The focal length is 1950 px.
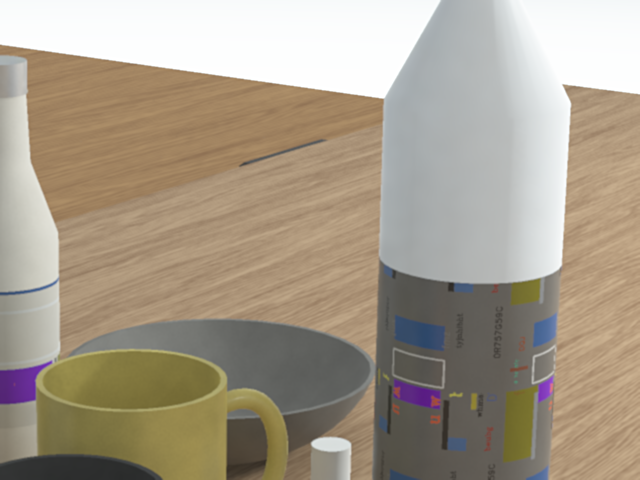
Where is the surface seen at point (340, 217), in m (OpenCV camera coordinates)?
(0.017, -0.019, 1.640)

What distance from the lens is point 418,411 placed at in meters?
0.92

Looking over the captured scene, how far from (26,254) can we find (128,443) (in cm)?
16.7

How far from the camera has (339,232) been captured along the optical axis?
1592 millimetres

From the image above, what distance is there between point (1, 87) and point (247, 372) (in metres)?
0.28

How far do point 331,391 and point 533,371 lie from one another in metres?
0.25

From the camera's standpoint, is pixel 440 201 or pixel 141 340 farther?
pixel 141 340

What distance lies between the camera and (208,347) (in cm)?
119.6

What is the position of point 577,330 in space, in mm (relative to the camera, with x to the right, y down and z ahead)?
(178, 63, 1349)

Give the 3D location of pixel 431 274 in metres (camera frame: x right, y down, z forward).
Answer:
(0.052, 0.016, 0.902)

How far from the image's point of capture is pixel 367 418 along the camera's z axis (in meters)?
1.17

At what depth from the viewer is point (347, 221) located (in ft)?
5.34

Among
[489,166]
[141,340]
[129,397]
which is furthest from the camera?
[141,340]

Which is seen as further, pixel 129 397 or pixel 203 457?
pixel 129 397

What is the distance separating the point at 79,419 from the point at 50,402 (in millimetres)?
19

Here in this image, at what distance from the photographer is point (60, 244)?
60.51 inches

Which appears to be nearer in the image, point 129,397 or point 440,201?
point 440,201

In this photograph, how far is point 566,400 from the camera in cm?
120.8

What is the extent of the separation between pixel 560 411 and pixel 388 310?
294 mm

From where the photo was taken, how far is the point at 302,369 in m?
1.18

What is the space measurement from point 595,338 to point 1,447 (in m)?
0.47

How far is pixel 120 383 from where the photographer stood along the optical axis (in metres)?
0.96

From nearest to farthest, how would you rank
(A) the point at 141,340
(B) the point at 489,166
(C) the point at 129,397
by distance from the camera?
1. (B) the point at 489,166
2. (C) the point at 129,397
3. (A) the point at 141,340
